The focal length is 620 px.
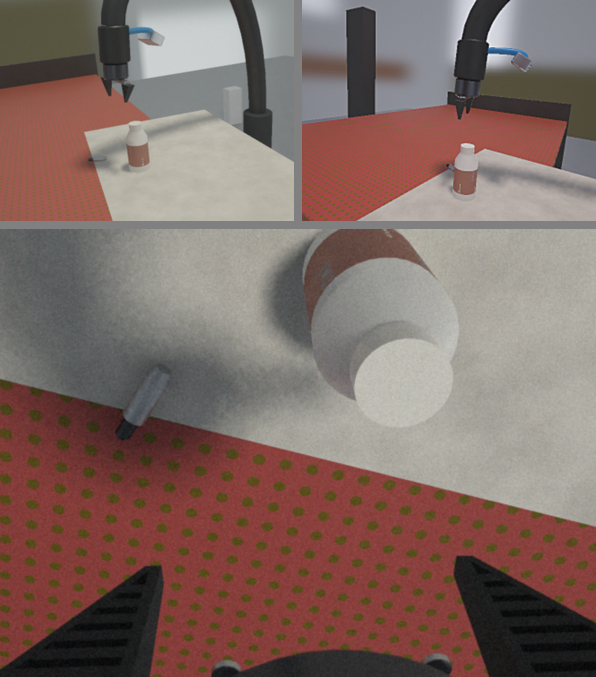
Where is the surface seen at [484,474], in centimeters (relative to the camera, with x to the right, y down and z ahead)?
(10.4, 1.2, 35.2)

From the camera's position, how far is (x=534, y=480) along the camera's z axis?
0.356 m

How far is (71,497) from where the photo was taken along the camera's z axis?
0.350 metres

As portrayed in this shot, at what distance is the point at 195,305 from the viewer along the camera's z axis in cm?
29.3

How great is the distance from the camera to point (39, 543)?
0.368 metres

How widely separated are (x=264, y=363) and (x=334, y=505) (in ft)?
0.325

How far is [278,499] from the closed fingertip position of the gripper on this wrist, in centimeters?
20.5

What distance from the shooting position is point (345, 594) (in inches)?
15.73

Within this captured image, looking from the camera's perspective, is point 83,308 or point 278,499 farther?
point 278,499

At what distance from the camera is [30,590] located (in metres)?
0.388

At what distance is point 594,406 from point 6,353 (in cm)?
30.3

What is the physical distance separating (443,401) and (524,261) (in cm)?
13.2

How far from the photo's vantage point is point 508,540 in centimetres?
38.0

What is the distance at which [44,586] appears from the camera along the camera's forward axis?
38.7cm

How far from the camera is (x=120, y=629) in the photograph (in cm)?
12.9

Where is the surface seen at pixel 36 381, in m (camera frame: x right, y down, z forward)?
(-0.134, -0.037, 0.310)

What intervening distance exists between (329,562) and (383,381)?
0.705 ft

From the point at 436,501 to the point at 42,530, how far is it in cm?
23.4

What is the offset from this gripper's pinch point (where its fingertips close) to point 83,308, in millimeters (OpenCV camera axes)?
(-105, -98, 139)

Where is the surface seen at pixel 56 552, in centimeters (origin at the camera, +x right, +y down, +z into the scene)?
(-14.8, 6.2, 37.3)

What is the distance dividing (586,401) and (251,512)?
191mm
